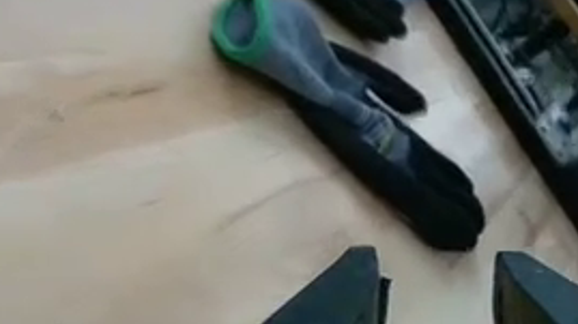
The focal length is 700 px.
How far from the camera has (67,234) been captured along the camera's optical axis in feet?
0.807

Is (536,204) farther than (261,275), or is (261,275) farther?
(536,204)

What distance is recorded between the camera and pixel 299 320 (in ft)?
0.261

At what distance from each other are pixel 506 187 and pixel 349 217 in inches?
11.16

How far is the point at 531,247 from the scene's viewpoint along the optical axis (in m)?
0.587

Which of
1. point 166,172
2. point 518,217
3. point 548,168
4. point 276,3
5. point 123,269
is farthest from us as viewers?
point 548,168

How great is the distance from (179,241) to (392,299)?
140 mm

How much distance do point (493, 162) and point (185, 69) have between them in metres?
0.371

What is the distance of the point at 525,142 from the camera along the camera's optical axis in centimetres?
73.0

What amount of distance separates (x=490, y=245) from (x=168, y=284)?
32.1 centimetres

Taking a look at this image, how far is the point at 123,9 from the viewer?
33.8 centimetres

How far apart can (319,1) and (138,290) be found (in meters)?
0.319

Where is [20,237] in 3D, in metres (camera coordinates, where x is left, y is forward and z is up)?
(0.084, 0.232, -0.024)

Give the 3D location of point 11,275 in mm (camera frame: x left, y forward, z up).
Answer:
(84, 223, -35)

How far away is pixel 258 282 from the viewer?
303 millimetres

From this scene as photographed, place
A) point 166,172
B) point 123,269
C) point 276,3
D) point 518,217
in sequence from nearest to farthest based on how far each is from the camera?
point 123,269
point 166,172
point 276,3
point 518,217

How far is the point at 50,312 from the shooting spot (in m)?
0.225

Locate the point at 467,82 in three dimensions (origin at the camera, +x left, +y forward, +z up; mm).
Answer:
(-185, 705, 82)

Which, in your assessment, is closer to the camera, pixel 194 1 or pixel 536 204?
pixel 194 1

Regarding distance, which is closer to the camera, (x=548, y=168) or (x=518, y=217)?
(x=518, y=217)

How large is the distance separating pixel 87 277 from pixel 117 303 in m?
0.013

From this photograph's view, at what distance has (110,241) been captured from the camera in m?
0.258

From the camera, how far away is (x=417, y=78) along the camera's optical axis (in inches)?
23.48
